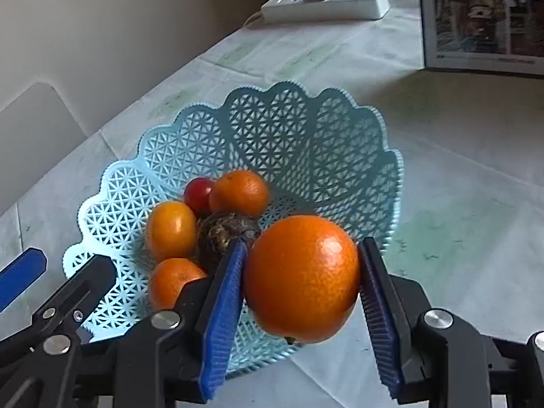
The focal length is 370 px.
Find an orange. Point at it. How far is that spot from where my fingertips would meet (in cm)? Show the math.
Where the fingertips would meet: at (305, 256), depth ≈ 12.9 cm
Orange: at (302, 278), depth ≈ 9.8 cm
Forward = object depth - fingertip depth = 9.8 - 12.9 = -3.1 cm
Right of the fingertips ≈ -0.1 cm
Down from the fingertips ≈ -0.2 cm
Total distance = √(forward² + right² + down²) = √((-3.1)² + (-0.1)² + (-0.2)²) = 3.1 cm
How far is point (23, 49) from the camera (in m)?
0.550
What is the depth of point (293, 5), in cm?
50.0
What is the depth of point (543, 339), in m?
0.062
